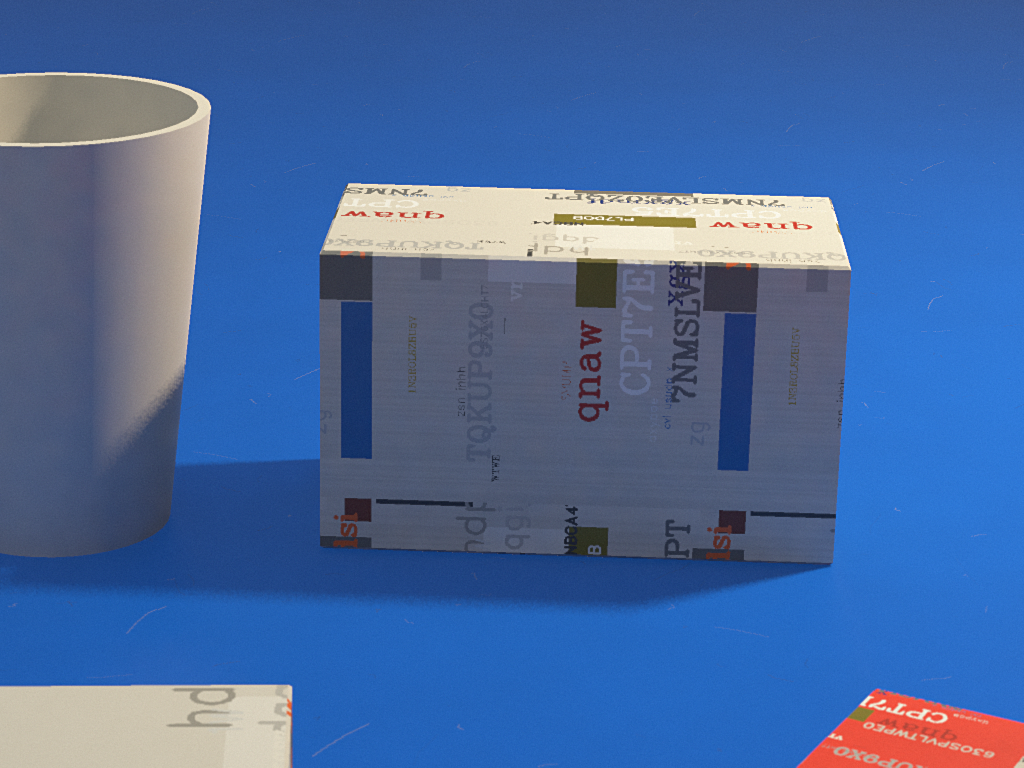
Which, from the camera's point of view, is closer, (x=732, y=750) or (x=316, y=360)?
(x=732, y=750)

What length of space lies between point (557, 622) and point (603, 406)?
5.7 centimetres

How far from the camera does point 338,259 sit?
647 mm

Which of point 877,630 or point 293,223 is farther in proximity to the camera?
point 293,223

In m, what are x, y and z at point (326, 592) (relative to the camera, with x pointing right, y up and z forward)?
(-0.044, -0.049, 0.646)

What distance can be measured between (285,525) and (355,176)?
0.355 metres

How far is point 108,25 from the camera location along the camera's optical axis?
1.283m

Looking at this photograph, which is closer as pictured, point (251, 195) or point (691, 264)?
point (691, 264)

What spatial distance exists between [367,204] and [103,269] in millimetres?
81

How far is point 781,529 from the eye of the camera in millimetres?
665

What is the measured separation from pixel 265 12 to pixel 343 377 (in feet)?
2.272

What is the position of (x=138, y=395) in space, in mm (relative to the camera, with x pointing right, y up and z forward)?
(-90, -3, 656)

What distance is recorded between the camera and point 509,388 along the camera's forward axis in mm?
656

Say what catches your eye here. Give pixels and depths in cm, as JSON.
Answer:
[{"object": "box", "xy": [582, 373], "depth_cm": 65.4}]

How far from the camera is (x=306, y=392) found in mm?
784

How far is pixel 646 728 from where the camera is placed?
1.902ft

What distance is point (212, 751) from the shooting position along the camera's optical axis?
0.501 m

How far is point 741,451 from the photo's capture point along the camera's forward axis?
2.162 feet
